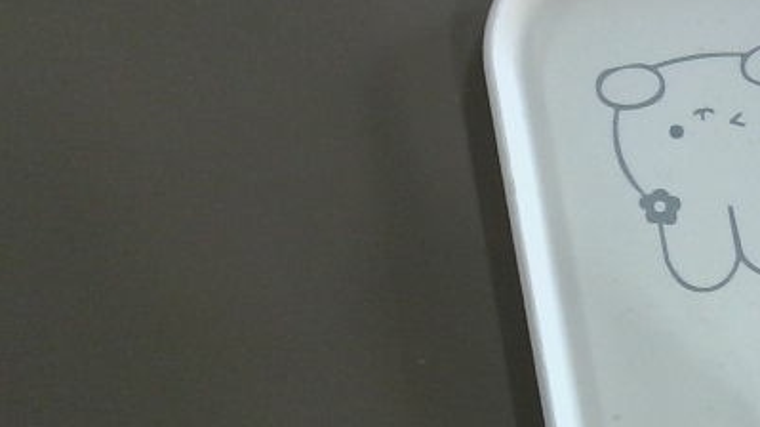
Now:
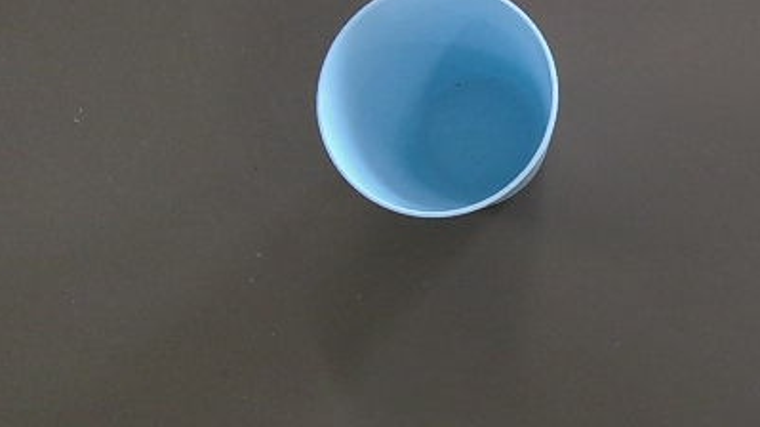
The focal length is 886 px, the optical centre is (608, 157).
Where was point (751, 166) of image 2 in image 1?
out of view
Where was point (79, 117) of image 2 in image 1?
out of view
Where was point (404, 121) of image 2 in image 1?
out of view
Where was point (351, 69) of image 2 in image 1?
out of view
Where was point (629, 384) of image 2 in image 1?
out of view
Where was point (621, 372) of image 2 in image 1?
out of view
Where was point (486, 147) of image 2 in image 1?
out of view
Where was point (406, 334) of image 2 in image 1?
out of view
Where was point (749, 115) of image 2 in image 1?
out of view
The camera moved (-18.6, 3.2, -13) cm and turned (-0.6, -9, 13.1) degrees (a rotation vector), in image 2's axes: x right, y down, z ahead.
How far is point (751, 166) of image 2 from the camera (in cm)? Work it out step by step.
Same point in image 1: out of view, so can't triangulate
Depth by eye ≈ 36.1 cm
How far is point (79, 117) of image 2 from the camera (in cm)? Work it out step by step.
Same point in image 1: out of view, so can't triangulate
Depth by eye ≈ 36.9 cm
